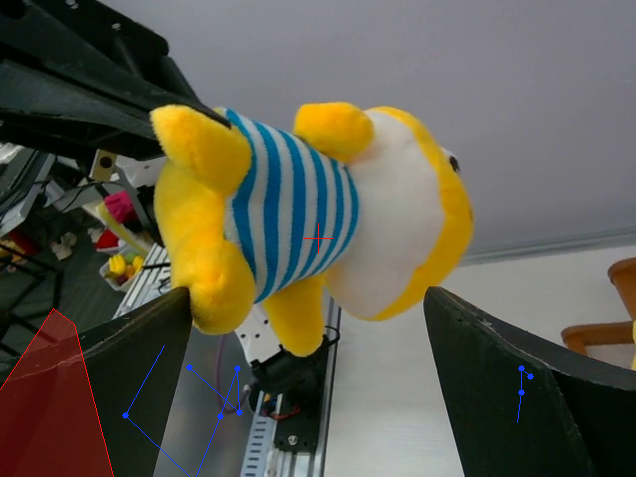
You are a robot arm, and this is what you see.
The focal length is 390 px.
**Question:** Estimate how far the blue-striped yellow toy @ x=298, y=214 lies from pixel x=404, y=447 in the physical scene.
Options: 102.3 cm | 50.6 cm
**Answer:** 50.6 cm

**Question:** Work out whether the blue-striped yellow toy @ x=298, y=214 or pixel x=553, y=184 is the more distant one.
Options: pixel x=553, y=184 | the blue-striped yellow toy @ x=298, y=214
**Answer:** pixel x=553, y=184

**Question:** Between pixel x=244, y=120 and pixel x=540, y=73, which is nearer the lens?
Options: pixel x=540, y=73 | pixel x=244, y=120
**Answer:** pixel x=244, y=120

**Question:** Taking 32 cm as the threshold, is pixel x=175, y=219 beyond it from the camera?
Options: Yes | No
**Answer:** No

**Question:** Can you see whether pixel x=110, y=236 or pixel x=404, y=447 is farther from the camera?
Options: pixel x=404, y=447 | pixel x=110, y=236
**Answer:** pixel x=110, y=236

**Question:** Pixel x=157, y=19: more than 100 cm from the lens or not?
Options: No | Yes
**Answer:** No

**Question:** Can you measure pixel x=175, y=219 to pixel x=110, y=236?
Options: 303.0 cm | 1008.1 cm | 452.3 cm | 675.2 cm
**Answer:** 303.0 cm

